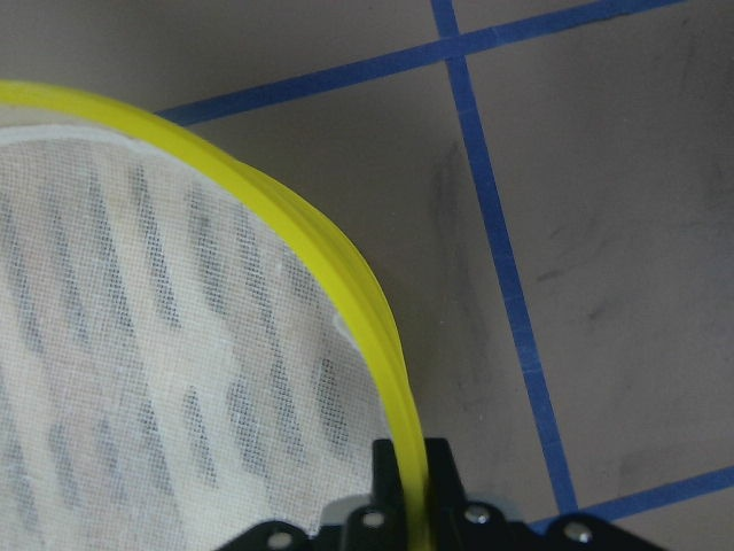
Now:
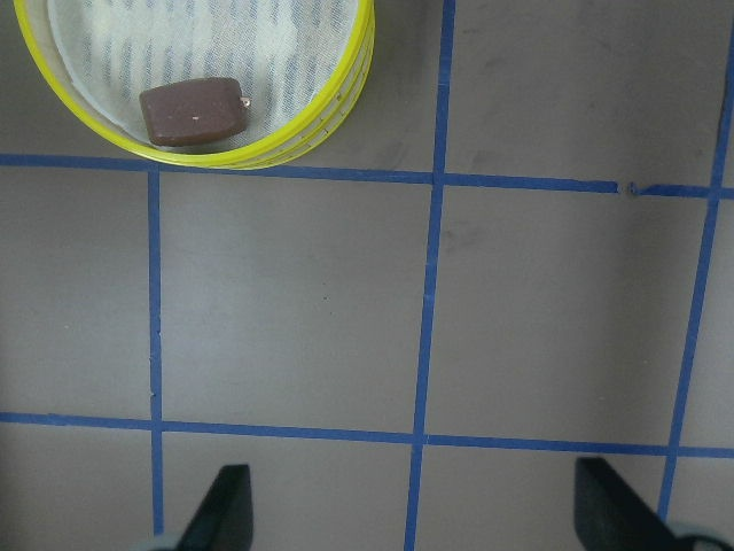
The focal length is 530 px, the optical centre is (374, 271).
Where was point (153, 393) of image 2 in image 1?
out of view
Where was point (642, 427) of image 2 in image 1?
out of view
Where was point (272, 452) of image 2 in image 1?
out of view
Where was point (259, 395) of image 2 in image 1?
out of view
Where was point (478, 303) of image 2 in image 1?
out of view
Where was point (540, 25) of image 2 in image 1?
[654, 233]
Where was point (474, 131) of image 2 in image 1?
[605, 426]
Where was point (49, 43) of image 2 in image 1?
out of view
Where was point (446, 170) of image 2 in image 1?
[581, 502]
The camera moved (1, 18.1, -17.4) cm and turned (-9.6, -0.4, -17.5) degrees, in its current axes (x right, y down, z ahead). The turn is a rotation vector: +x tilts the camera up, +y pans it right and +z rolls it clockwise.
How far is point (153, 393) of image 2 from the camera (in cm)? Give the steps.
Match in image 1: out of view, so can't triangulate
Depth by eye: about 49.0 cm
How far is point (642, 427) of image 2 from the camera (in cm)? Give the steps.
Match in image 1: out of view, so can't triangulate
Depth by eye: about 49.2 cm
